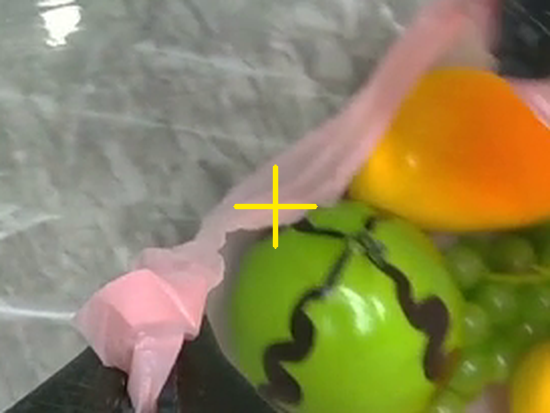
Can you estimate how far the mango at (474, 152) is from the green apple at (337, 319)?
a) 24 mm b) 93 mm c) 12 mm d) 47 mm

b) 93 mm

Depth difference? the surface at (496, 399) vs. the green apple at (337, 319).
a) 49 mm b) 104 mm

b) 104 mm

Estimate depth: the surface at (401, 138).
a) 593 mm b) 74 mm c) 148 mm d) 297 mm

d) 297 mm

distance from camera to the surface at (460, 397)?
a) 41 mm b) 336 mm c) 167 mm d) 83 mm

b) 336 mm

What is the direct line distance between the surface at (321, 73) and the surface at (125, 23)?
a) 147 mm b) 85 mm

b) 85 mm

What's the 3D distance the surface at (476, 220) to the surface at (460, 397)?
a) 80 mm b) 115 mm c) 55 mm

a) 80 mm

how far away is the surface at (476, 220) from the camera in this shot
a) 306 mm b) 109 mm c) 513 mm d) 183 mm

a) 306 mm

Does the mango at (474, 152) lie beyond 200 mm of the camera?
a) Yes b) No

a) Yes

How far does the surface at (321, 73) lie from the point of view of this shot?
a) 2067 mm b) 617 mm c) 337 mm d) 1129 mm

c) 337 mm

